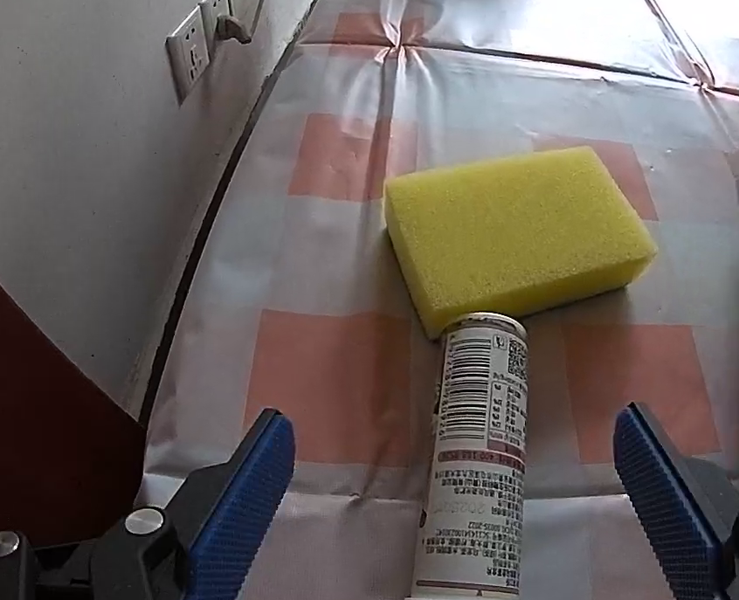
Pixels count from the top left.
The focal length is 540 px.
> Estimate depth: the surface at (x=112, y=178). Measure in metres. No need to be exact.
0.47
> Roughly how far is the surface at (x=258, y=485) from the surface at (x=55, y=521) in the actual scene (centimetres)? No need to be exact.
14
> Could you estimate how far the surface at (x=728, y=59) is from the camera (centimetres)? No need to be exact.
31
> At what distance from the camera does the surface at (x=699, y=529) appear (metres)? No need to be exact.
0.07
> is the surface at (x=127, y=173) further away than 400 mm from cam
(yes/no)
Yes.
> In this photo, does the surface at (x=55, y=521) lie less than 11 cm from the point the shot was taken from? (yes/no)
No.
